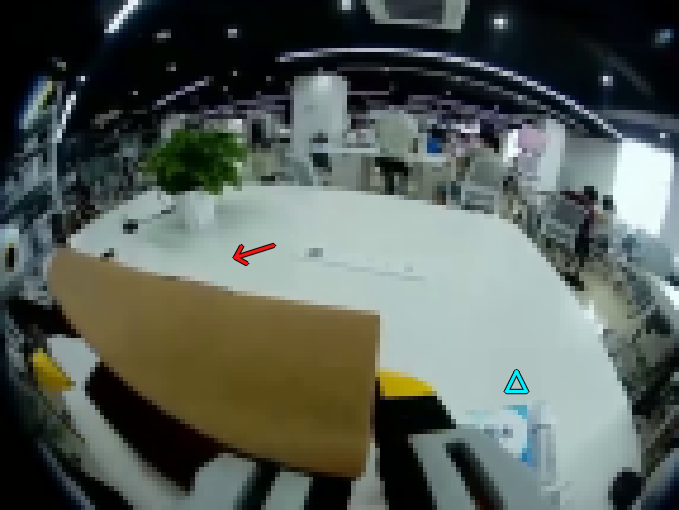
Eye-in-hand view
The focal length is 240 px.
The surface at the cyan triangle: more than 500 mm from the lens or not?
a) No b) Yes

a)

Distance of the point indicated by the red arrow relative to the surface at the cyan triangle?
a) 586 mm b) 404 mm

a)

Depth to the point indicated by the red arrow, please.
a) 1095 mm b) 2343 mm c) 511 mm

c)

